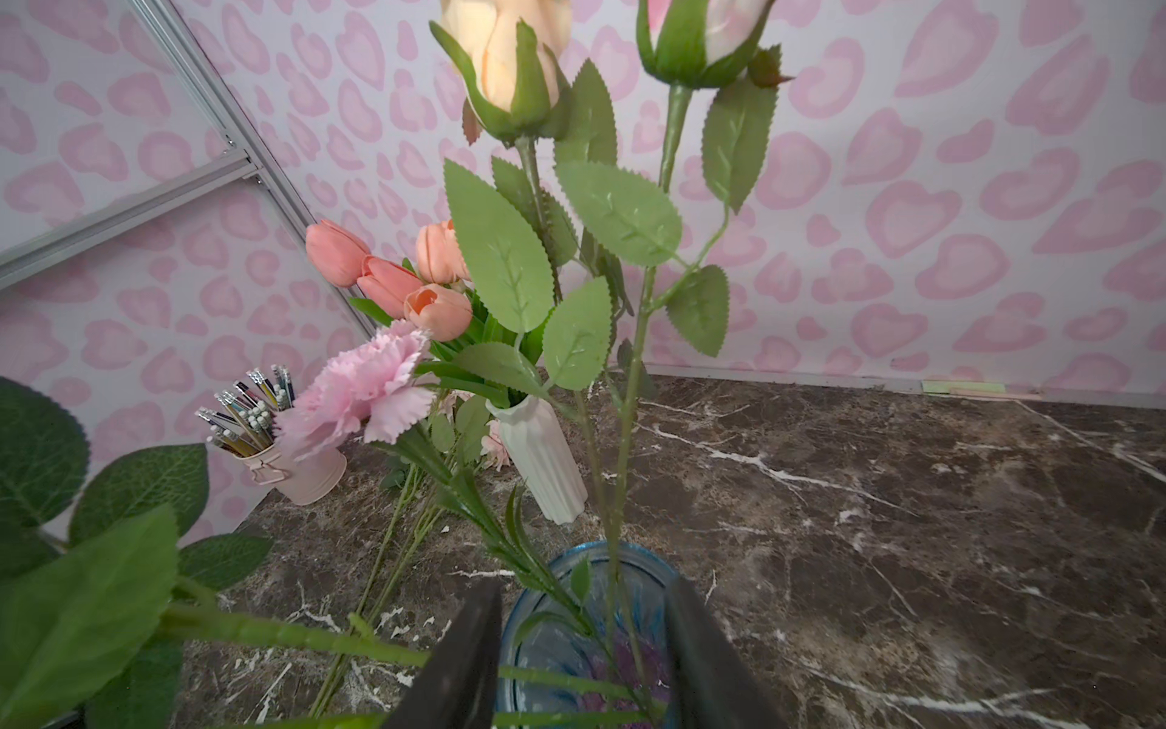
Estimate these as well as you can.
### With an aperture of 13 cm, is the gripper wide enough for the white vase @ (528, 423)? Yes or no?
yes

### How must the pink carnation @ (362, 388) translate in the camera frame (left/right, up/down, forward/back) to arrive where the blue vase @ (544, 651) is? Report lengths in cm. Round it.
right: 7, then down: 12, then forward: 5

### Image-space vertical direction of the white vase @ (528, 423) relative to the blue vase @ (544, 651): up or down?
up

### Would getting the blue vase @ (544, 651) to the white vase @ (528, 423) involve moving it closer to the camera or farther from the camera?
farther

